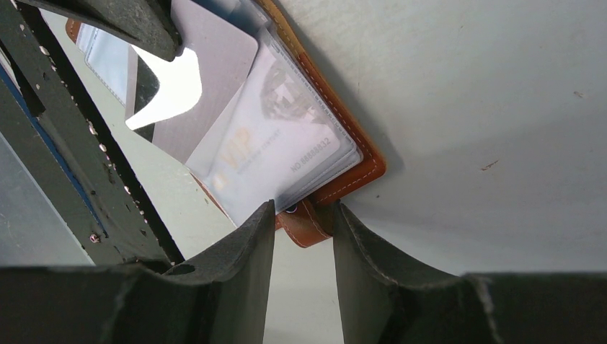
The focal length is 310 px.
Between the point at x=414, y=125 and the point at x=120, y=327, the one that comes first in depth is the point at x=120, y=327.
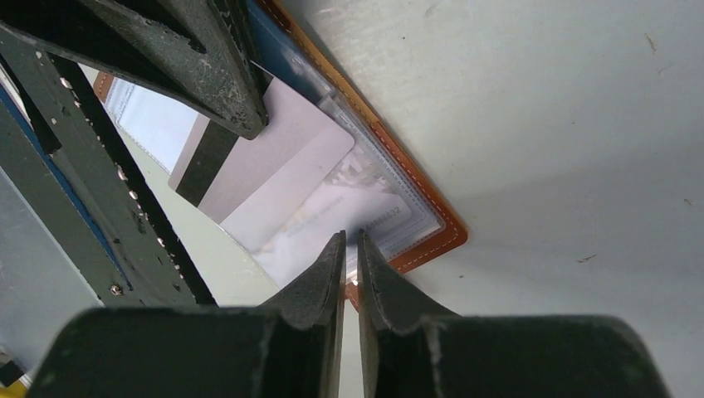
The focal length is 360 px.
Between the point at x=638, y=150 and the point at x=273, y=118, the one that comes first in depth is the point at x=638, y=150.
